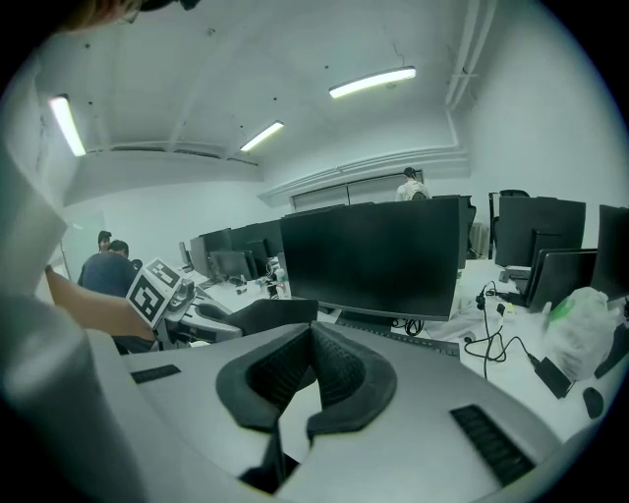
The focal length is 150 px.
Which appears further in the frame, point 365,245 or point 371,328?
point 371,328

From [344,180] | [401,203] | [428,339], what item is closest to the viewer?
[401,203]

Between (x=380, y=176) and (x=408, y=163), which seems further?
(x=380, y=176)

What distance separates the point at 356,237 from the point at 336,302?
0.229m

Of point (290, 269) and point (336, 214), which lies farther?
point (290, 269)

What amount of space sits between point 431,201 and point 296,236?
1.324ft

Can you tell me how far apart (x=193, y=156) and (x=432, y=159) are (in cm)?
536.6

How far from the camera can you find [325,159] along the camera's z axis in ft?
11.001

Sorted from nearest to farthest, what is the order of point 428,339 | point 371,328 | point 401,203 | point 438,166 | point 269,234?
point 401,203
point 428,339
point 371,328
point 269,234
point 438,166

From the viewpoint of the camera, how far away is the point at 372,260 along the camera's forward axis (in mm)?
386

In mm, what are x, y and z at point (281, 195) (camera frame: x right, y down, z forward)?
(-1018, -1670, 4487)

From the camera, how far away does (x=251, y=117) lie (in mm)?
2338

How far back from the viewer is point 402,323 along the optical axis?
476 millimetres

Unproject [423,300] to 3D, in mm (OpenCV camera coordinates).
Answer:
(292, 138, 334)

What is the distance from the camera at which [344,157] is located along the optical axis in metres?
3.119

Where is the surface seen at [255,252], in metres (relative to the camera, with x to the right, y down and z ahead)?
(-0.507, 0.036, 1.232)

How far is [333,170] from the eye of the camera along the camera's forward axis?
2940 mm

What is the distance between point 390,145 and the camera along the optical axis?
99.58 inches

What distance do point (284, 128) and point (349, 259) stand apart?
13.233 feet

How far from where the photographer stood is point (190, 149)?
103.89 inches

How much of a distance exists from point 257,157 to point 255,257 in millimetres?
4647

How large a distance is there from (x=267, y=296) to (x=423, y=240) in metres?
0.842

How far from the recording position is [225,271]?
1332 mm
